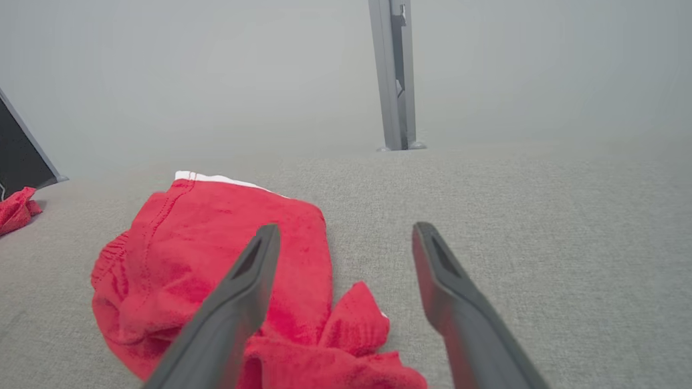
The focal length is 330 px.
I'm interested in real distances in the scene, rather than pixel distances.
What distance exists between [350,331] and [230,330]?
11.1 centimetres

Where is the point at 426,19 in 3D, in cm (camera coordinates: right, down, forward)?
(14.3, -31.5, 59.5)

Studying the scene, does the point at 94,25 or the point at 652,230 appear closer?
the point at 652,230

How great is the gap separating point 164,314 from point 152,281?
4.0cm

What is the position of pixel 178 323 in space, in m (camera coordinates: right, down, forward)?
(-0.085, 0.066, 0.164)

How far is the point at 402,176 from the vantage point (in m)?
0.358

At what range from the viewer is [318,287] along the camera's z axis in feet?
0.682

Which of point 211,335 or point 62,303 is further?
point 62,303

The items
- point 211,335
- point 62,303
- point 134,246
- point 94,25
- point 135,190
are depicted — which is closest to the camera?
point 211,335

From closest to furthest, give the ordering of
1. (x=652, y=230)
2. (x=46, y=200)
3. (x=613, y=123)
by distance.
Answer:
(x=652, y=230) → (x=46, y=200) → (x=613, y=123)

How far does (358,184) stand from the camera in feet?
1.159

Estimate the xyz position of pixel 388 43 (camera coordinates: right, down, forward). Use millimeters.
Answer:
(80, -285, 627)

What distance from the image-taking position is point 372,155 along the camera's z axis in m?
0.431

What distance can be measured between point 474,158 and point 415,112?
1.116 ft

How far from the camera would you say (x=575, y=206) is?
0.271m

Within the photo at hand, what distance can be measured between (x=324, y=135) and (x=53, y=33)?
658 mm

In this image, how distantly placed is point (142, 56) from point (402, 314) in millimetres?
797

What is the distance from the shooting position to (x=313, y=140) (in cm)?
75.1

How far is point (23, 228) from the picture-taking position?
0.405 meters

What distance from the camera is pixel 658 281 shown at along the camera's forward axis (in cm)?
20.0

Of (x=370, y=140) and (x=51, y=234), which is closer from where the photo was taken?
(x=51, y=234)

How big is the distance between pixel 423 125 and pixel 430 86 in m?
0.083

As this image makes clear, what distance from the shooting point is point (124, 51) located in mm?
715
